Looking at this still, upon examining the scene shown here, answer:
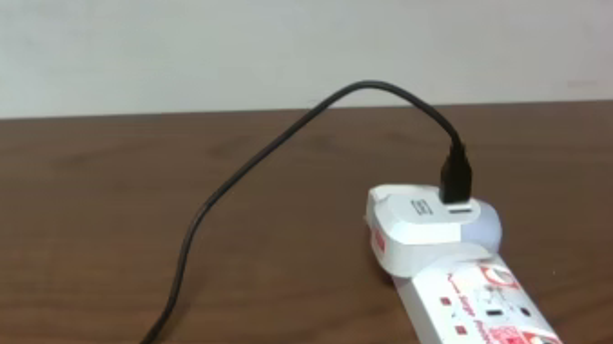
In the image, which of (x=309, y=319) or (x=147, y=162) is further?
(x=147, y=162)

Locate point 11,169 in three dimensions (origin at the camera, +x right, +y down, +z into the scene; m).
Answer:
(-0.260, -0.003, 0.488)

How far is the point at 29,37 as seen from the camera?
1.782 ft

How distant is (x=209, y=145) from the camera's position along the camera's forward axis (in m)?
0.540

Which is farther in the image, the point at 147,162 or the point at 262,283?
the point at 147,162

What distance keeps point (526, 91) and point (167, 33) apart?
378mm

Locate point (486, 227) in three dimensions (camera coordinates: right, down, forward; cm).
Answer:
(10.0, 3.2, 35.1)

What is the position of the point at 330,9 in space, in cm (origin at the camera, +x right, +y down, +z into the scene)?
(2.1, -15.6, 58.3)

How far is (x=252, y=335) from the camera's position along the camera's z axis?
330 mm

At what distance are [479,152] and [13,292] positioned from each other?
1.307 ft

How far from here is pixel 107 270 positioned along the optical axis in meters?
0.373

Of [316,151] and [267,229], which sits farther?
[316,151]

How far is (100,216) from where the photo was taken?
1.412ft

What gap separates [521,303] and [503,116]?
0.318 m

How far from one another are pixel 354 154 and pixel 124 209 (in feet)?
0.681

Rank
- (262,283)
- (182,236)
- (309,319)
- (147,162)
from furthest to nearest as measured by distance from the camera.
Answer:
1. (147,162)
2. (182,236)
3. (262,283)
4. (309,319)

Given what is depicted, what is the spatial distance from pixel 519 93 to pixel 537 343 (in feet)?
1.318

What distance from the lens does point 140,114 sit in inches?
23.58

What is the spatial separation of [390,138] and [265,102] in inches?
5.38

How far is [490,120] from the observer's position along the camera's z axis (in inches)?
24.16

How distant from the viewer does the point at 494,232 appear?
35.3cm

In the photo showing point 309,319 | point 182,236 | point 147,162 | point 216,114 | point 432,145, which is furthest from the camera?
point 216,114

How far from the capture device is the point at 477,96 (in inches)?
25.75
